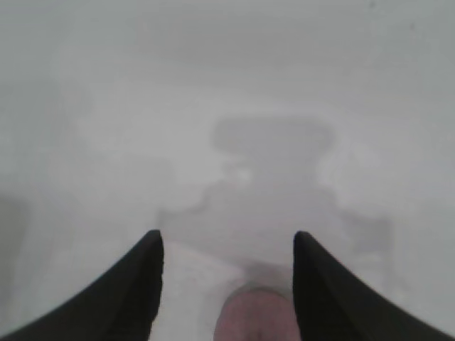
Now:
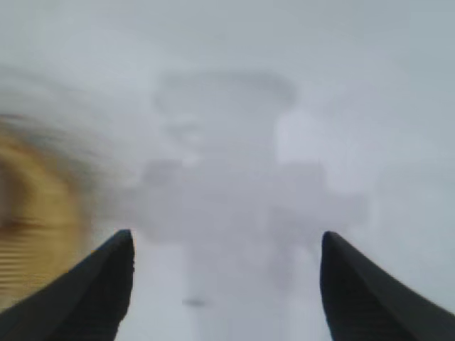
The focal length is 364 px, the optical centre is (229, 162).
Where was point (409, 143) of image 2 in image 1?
[342, 189]
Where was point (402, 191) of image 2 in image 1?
[347, 232]
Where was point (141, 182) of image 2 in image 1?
hidden
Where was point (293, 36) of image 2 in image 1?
[227, 122]
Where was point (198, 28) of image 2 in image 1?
[153, 132]
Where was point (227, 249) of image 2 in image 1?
[207, 310]
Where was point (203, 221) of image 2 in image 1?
[183, 287]
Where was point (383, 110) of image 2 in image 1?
[313, 166]
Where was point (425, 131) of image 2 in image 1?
[353, 177]
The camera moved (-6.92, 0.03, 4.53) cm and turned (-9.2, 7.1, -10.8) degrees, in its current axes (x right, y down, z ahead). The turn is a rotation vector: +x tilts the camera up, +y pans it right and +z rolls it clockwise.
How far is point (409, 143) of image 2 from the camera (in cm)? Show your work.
In image 1: (342, 189)
Lens distortion: small
Corrected for the turn = (342, 189) rotated by (9.2, -7.1, 10.8) degrees = (293, 147)
Disparity in x = 293 − 409 = -116 px
Pixels from centre = 293 − 229 = 64 px
Depth = (focal length × move right − pixels from centre × move ahead) / disparity = (364 × (-6.92) − 64 × 4.53) / (-116) = (-2518.88 − 289.92) / (-116) = -2808.8 / (-116) = 24.2 cm
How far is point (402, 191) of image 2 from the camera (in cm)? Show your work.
In image 1: (347, 232)
Lens distortion: small
Corrected for the turn = (347, 232) rotated by (9.2, -7.1, 10.8) degrees = (288, 187)
Disparity in x = 288 − 402 = -114 px
Pixels from centre = 288 − 229 = 59 px
Depth = (focal length × move right − pixels from centre × move ahead) / disparity = (364 × (-6.92) − 59 × 4.53) / (-114) = (-2518.88 − 267.27) / (-114) = -2786.15 / (-114) = 24.4 cm
